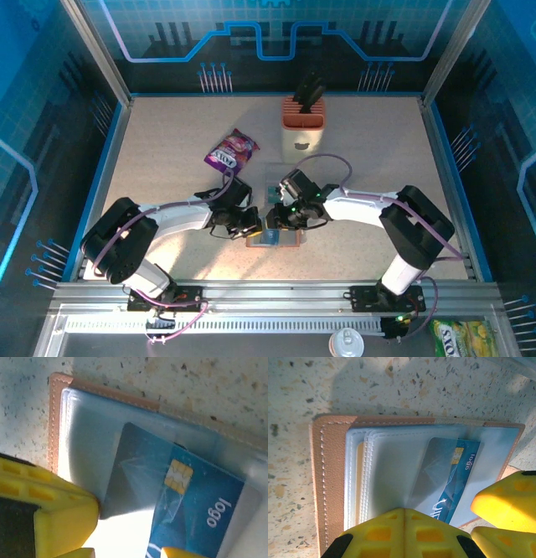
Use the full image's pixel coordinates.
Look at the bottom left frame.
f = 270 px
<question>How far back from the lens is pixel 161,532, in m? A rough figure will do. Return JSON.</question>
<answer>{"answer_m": 0.11}</answer>
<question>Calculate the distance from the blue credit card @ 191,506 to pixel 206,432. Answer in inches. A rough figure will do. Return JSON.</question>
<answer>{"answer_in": 1}</answer>
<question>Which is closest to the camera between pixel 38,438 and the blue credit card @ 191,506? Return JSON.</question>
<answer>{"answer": "blue credit card @ 191,506"}</answer>
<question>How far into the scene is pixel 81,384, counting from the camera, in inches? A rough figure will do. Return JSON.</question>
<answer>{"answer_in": 5}</answer>
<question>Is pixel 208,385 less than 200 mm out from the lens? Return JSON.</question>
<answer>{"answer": true}</answer>
